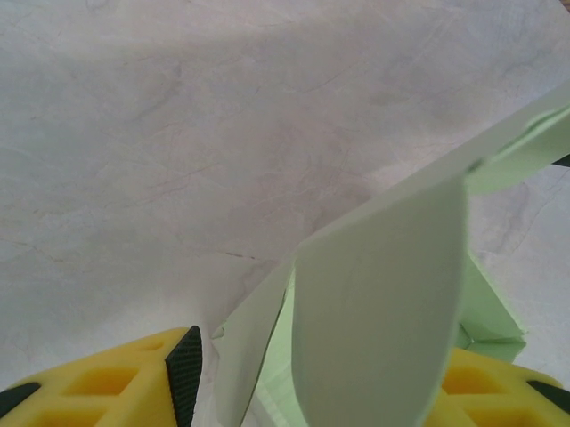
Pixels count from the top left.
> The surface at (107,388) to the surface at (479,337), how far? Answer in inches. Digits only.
9.3
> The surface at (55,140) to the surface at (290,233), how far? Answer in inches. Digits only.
5.8
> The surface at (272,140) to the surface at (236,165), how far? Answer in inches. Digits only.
1.4
